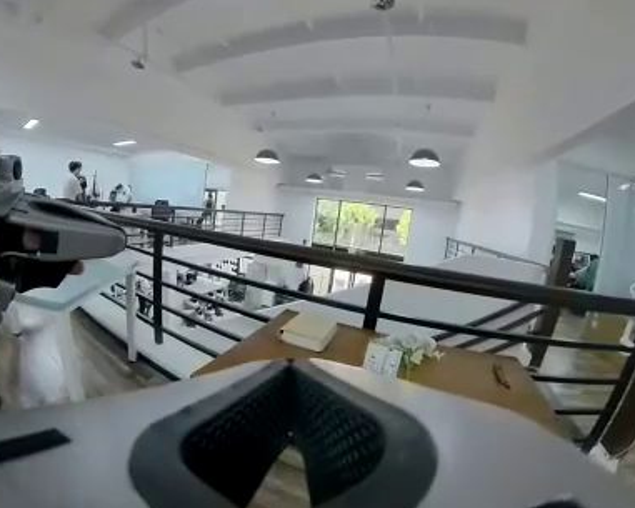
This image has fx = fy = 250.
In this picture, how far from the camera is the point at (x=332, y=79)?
approximately 3.94 meters
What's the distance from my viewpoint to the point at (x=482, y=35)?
approximately 2.17 meters
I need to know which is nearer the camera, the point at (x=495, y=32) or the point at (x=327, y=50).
the point at (x=495, y=32)
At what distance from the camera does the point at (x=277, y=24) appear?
approximately 2.61 meters
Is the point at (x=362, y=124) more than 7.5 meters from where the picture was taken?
no
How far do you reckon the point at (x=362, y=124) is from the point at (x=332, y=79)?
approximately 1.46 meters
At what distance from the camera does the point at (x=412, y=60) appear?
approximately 3.11 meters
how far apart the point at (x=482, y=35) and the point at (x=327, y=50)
approximately 2.16 meters
